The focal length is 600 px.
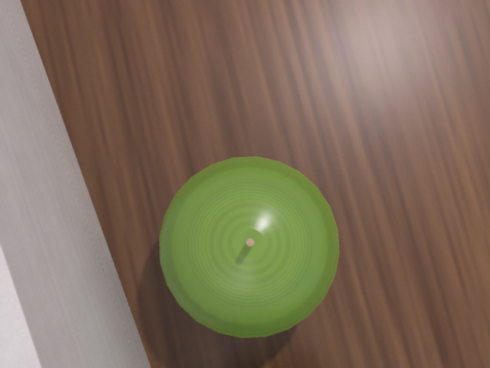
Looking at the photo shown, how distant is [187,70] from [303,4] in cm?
6.2

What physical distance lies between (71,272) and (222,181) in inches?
2.34

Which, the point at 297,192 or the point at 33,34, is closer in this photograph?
the point at 297,192

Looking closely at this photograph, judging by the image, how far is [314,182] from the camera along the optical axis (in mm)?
269

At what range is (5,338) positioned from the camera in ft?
0.469

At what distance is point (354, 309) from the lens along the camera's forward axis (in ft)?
0.859

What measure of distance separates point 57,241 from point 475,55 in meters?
0.202

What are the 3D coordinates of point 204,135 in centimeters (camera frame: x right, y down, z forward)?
(-1.9, -2.2, 27.2)

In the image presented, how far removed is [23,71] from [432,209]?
7.16 inches

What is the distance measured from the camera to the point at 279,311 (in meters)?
0.208

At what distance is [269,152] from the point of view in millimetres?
271

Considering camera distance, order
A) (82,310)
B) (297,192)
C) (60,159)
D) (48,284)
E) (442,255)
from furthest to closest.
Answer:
(442,255) > (60,159) > (297,192) > (82,310) > (48,284)

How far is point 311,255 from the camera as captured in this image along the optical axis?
0.207 metres

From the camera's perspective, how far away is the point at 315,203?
215 mm

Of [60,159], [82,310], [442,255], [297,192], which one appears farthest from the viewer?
[442,255]

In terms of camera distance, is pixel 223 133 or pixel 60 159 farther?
pixel 223 133

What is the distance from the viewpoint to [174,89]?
27.4 cm

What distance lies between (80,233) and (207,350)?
0.254ft

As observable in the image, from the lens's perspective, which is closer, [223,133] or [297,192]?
[297,192]

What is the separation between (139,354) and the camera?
24.7 centimetres

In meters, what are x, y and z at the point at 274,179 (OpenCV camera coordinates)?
(0.010, -0.001, 0.213)

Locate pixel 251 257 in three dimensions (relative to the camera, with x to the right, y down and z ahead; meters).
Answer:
(0.002, 0.025, 0.201)

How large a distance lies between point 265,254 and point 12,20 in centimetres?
14.6
